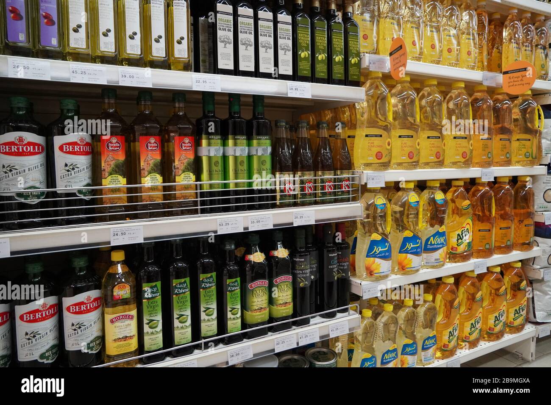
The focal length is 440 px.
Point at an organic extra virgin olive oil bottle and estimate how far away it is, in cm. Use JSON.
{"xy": [147, 157], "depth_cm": 102.3}
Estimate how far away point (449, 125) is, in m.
1.501
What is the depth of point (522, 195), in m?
1.695
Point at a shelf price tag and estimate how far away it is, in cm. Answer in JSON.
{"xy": [29, 68], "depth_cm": 87.1}
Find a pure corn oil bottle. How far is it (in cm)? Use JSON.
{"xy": [374, 128], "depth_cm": 131.1}
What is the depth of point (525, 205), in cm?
169.6
